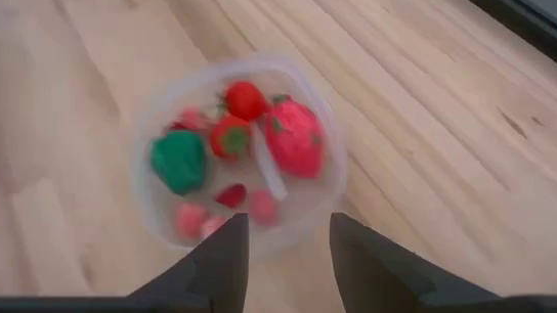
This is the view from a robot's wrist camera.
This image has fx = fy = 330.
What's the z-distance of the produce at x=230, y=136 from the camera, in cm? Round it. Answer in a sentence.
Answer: The produce at x=230, y=136 sits 28 cm from the camera.
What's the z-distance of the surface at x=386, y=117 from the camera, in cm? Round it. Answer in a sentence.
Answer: The surface at x=386, y=117 sits 32 cm from the camera.
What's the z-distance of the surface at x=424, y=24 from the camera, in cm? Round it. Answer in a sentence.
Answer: The surface at x=424, y=24 sits 37 cm from the camera.
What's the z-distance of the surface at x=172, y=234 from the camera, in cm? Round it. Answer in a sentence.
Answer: The surface at x=172, y=234 sits 29 cm from the camera.
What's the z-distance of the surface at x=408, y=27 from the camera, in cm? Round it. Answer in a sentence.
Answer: The surface at x=408, y=27 sits 37 cm from the camera.
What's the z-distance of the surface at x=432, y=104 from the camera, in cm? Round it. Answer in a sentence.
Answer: The surface at x=432, y=104 sits 33 cm from the camera.
